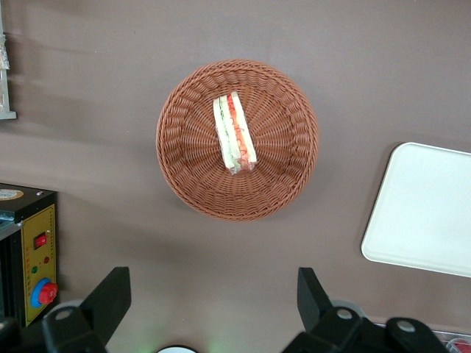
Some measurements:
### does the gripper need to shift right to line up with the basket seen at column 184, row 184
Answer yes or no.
No.

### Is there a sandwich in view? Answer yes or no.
Yes.

